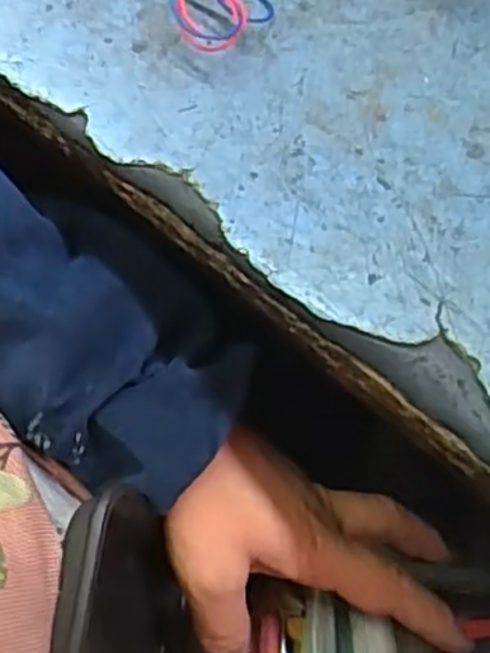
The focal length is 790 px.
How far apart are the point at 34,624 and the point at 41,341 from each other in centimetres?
10.0

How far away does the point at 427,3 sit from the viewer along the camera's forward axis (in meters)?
0.326

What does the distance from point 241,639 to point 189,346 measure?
0.130 meters

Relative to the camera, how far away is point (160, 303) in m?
0.348

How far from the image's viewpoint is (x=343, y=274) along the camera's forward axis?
26.8cm

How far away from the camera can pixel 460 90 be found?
305mm

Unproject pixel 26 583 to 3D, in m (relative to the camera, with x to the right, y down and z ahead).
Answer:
(-0.073, 0.085, 0.263)

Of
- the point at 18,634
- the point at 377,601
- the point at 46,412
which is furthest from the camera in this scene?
the point at 377,601

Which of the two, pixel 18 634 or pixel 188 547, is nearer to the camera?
pixel 18 634

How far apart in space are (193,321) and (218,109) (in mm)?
97

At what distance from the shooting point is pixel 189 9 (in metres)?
0.322

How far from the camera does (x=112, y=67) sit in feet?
1.014

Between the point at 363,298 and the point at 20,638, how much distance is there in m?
0.155

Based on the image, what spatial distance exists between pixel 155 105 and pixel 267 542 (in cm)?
18.6

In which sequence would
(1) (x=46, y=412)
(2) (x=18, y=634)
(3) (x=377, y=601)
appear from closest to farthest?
(2) (x=18, y=634) < (1) (x=46, y=412) < (3) (x=377, y=601)

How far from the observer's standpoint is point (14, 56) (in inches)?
12.26

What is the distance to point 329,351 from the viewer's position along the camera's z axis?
27.3 cm

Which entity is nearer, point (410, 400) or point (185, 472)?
point (410, 400)

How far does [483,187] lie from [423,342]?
66mm

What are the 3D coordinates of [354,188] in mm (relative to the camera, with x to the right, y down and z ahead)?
(39, -50, 283)

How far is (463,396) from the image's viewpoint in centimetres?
25.7

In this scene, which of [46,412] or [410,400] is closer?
[410,400]

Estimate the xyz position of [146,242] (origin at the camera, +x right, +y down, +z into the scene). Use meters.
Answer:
(-0.046, -0.039, 0.364)
